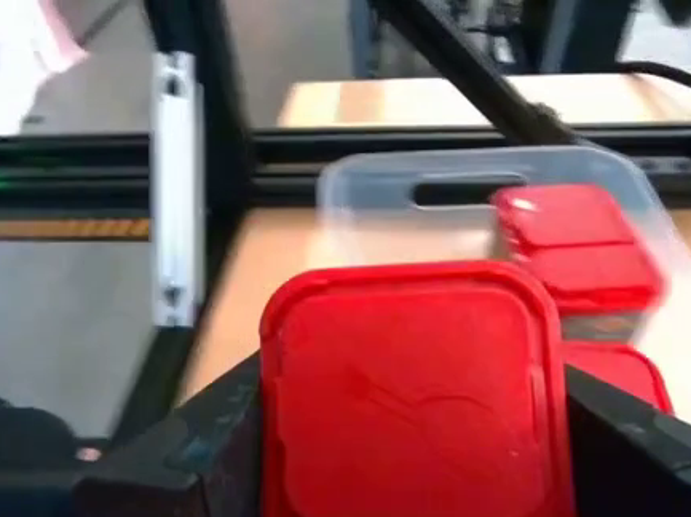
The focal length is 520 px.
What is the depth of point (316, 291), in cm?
8.5
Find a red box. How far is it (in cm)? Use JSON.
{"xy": [615, 361], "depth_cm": 15.0}
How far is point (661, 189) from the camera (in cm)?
32.6
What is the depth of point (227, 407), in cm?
7.7
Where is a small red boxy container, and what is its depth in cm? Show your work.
Location: (415, 457)
Edges: (266, 420), (566, 417)
Apparent size = √((566 - 266)² + (420 - 417)²) = 300 px
Physical size ≈ 4.6 cm
Depth = focal length · physical size / apparent size = 520 · 4.6 / 300 = 8.0 cm
